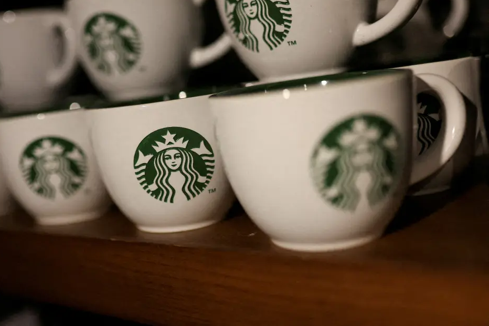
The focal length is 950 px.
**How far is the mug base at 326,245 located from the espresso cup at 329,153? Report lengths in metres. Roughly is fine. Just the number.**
0.05

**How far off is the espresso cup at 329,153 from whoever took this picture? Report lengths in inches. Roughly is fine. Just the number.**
16

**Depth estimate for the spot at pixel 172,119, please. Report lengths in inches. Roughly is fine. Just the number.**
20

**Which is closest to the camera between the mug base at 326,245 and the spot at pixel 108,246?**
mug base at 326,245

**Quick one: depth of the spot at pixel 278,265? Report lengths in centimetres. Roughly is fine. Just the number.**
43

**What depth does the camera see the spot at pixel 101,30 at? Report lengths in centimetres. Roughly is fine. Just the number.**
58

